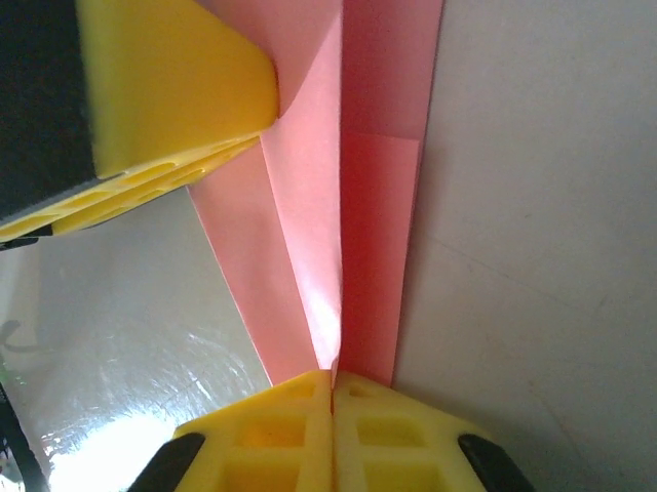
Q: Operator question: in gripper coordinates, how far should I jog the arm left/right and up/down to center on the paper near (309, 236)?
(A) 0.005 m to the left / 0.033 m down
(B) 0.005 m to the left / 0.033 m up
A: (B)
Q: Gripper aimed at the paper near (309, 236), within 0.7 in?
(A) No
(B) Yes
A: (A)
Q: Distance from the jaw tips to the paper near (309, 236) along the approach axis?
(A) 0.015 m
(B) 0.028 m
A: (A)
